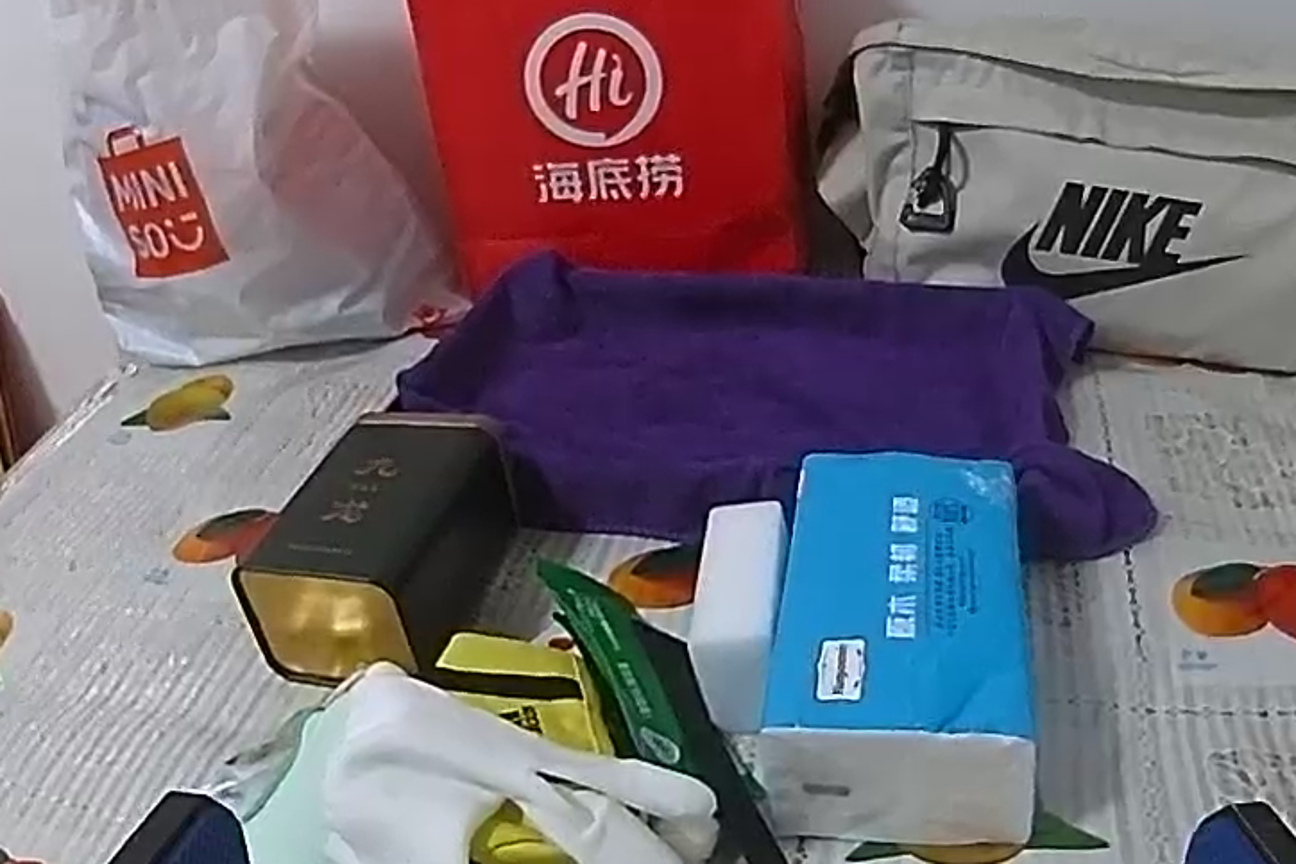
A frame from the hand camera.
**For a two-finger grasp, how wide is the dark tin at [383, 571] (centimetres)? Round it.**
roughly 9 cm

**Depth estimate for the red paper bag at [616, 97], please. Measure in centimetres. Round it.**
It's 64 cm away.

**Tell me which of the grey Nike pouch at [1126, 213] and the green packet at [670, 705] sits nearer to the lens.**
The green packet is in front.

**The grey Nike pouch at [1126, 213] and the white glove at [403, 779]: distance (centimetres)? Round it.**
That's roughly 49 cm.

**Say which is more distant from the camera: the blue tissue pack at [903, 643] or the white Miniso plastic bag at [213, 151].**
I'd go with the white Miniso plastic bag.

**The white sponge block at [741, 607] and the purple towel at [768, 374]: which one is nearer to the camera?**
Pretty sure it's the white sponge block.

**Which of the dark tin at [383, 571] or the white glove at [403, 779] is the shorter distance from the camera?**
The white glove is closer to the camera.

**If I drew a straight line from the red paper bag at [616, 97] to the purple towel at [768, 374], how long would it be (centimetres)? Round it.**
I'd say 20 cm.

